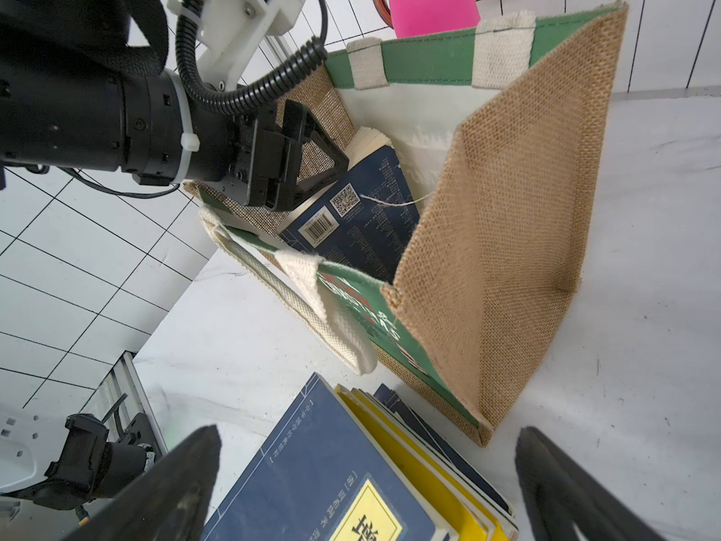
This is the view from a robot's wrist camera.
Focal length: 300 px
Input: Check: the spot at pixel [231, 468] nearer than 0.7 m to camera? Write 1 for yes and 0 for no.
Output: 1
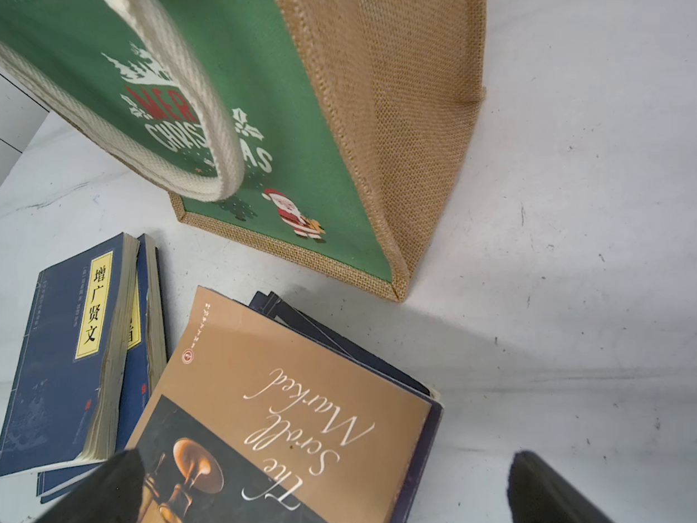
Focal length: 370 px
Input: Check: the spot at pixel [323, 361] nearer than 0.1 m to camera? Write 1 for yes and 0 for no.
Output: 0
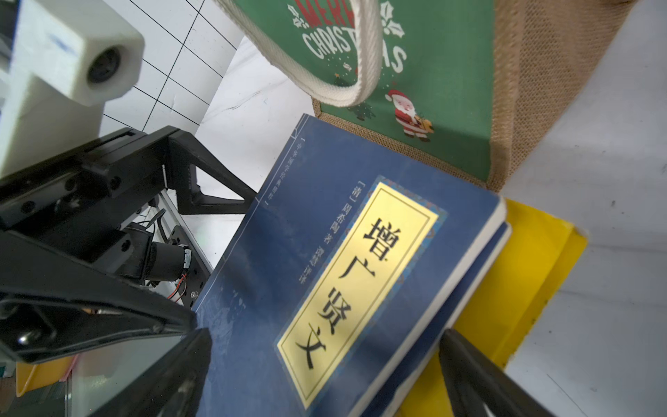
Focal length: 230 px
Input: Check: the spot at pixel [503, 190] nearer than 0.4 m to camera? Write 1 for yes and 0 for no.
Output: 1
